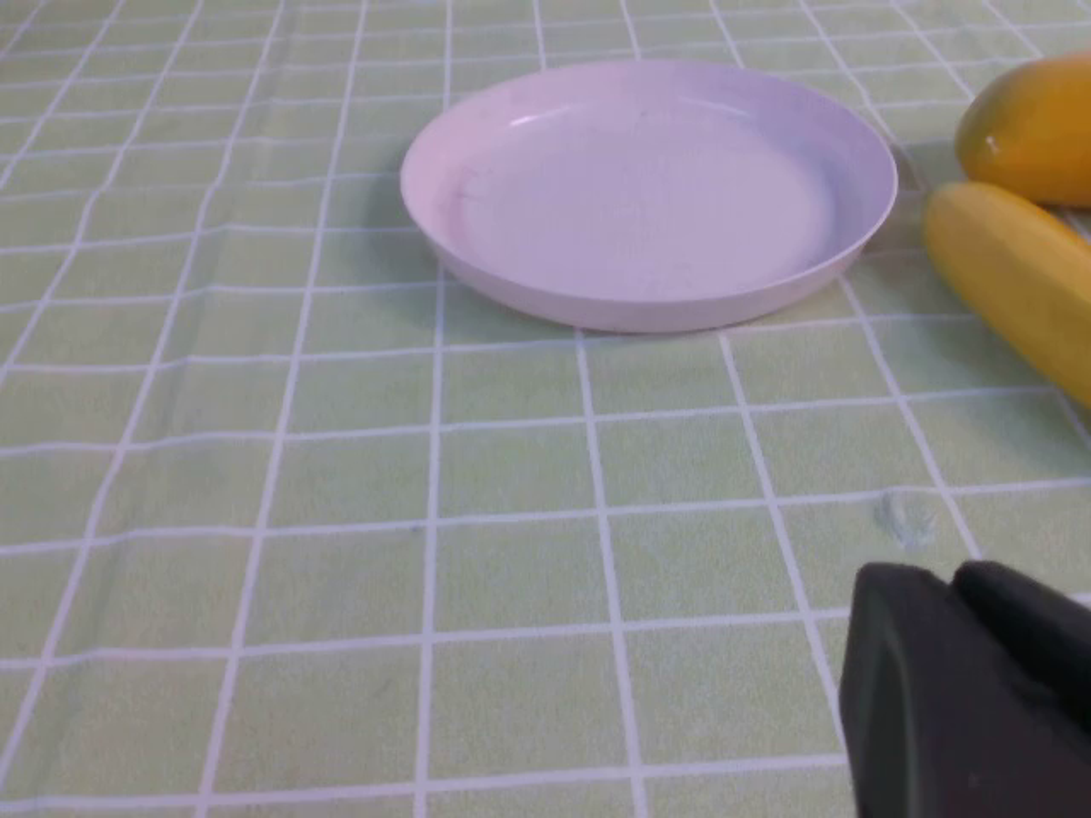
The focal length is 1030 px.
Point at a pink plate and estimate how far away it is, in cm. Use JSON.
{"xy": [648, 186], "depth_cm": 42.0}
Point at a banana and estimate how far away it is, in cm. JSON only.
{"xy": [1021, 271], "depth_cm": 31.8}
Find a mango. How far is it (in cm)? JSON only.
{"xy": [1033, 130], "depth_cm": 36.7}
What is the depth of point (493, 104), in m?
0.451
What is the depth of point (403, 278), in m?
0.385
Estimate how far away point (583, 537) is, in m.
0.284
